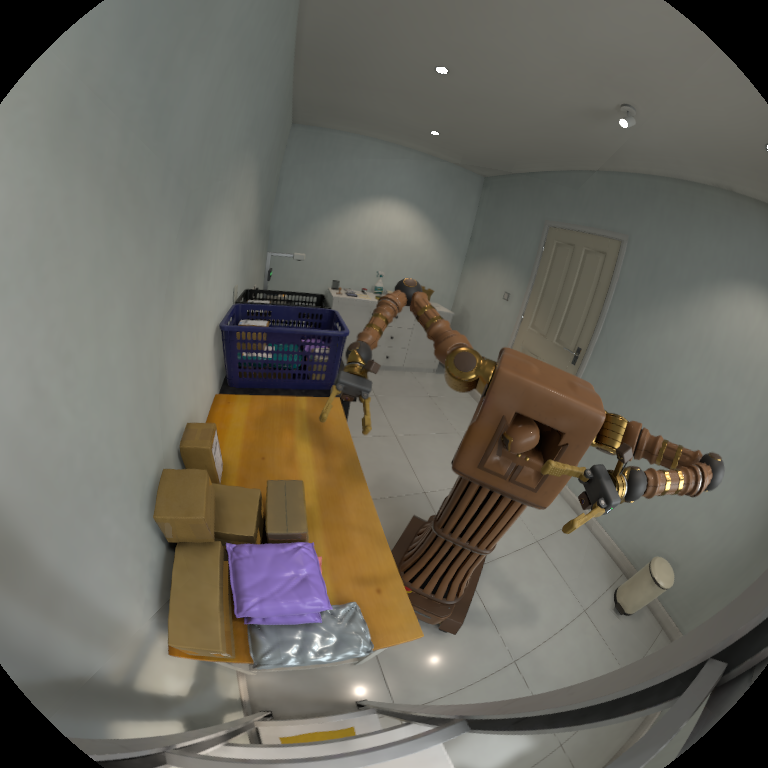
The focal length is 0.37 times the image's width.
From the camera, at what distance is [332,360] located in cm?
115.8

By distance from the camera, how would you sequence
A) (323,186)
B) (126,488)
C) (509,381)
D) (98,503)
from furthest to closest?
(323,186) > (509,381) > (126,488) > (98,503)

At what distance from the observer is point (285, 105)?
1.260 m

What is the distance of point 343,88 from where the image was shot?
127.1 cm

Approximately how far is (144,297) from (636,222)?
8.467 ft

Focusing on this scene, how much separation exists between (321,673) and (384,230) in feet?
11.816

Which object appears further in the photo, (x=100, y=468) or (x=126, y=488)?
(x=126, y=488)

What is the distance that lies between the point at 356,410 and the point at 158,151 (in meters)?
2.307

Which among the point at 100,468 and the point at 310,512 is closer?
the point at 100,468

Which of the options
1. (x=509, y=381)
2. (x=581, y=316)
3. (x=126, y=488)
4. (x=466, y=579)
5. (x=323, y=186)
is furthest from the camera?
(x=323, y=186)

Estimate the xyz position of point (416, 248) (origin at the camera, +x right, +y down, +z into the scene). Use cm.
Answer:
(38.0, -158.3, 308.0)

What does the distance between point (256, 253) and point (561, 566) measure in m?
3.034

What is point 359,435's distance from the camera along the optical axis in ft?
7.151

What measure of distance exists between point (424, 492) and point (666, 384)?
1775 mm

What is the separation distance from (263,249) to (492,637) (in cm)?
324.1

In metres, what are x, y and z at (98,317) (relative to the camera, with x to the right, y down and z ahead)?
(-0.382, -0.089, 0.240)

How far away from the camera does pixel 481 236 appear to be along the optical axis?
296.9 centimetres

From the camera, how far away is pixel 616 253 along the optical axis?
1.456 m

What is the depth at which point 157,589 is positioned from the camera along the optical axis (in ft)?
1.045

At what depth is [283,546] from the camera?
1.520 feet

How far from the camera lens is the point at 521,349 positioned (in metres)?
2.491

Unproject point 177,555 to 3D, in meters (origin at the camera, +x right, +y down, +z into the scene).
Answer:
(-0.386, 0.321, 0.369)

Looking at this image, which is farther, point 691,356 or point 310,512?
point 691,356
